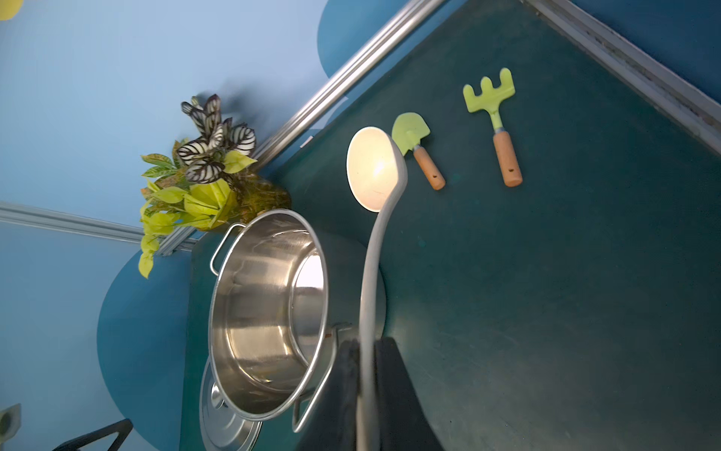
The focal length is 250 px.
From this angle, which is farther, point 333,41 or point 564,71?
point 333,41

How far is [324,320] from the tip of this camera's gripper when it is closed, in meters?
0.219

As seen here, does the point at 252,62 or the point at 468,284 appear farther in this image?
the point at 252,62

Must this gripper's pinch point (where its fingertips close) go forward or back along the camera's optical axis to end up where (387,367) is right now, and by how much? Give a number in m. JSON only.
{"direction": "back", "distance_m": 0.019}

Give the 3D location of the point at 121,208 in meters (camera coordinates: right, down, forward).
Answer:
(-0.686, -0.015, 0.723)

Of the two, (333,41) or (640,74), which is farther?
(333,41)

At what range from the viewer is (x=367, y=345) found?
0.083 m

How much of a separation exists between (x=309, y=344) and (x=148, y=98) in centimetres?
56.7

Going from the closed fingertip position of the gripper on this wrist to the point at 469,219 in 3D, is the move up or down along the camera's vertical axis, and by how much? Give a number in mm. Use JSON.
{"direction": "up", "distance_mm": 43}

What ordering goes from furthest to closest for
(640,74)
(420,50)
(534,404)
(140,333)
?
1. (140,333)
2. (420,50)
3. (640,74)
4. (534,404)

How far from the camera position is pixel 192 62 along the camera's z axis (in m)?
0.484

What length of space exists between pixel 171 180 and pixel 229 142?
6.22 inches

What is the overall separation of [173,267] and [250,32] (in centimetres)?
75.7

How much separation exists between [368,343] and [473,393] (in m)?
0.348

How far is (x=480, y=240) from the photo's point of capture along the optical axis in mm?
385

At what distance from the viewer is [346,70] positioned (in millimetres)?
559

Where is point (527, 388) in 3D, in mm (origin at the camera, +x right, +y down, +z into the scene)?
(205, 199, 309)

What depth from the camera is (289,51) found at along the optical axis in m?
0.516

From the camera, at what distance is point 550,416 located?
0.956ft

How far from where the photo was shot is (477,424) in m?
0.326

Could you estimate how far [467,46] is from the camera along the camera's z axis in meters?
0.488

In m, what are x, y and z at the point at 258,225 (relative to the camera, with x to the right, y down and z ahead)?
(-0.176, 0.017, 0.441)

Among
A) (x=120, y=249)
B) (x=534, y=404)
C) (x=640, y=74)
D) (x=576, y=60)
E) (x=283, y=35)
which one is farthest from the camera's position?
(x=120, y=249)

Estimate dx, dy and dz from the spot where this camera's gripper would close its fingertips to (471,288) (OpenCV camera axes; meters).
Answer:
(0.164, 0.052, 0.278)

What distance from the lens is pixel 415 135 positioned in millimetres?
488

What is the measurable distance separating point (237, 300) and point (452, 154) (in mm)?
467

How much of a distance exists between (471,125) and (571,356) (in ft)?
1.110
